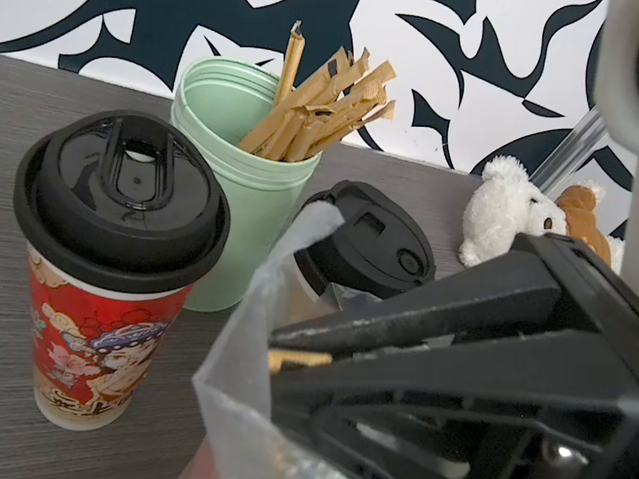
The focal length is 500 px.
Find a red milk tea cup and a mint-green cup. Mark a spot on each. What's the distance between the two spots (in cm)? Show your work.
Red milk tea cup: pixel (120, 202), depth ≈ 19.9 cm
Mint-green cup: pixel (223, 94), depth ≈ 37.2 cm
Difference in the image plane ≈ 9.8 cm
Depth difference = 37.2 − 19.9 = 17.3 cm
Total distance = √(difference in the image plane² + depth difference²) = √(9.8² + 17.3²) = 19.9 cm
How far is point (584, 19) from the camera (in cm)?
68.4
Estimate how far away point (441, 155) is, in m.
0.796
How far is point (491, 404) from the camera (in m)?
0.108
